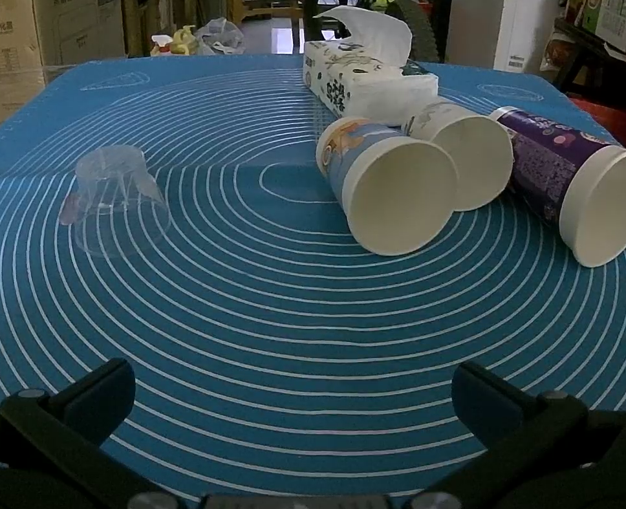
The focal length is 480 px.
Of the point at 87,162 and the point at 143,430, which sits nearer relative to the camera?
the point at 143,430

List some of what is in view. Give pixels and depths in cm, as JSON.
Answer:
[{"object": "blue mat", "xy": [270, 319], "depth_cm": 23.7}, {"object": "purple cup", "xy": [577, 186], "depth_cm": 25.0}, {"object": "white cup", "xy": [467, 160], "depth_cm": 30.0}, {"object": "blue-printed cup", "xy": [387, 189], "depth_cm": 25.5}]

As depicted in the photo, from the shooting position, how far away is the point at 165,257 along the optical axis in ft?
0.88

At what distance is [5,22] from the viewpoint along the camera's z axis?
821mm

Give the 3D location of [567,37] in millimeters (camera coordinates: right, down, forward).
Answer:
(759, -636, 1185)

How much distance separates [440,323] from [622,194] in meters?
0.15

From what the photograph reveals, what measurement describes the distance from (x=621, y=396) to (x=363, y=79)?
1.015ft

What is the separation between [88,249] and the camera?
0.27 m

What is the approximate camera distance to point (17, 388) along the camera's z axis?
0.620 ft

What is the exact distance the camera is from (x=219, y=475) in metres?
0.17

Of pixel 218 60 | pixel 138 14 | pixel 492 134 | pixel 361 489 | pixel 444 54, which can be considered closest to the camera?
pixel 361 489

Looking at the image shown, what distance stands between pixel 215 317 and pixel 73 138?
0.27 metres

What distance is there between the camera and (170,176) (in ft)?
1.12

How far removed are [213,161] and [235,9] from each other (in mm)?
1866

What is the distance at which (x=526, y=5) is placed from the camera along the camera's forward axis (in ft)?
4.27

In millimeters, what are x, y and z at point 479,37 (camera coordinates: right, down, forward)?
(610, -784, 1557)

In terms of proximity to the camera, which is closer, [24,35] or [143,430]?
[143,430]

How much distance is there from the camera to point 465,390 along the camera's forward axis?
125 mm
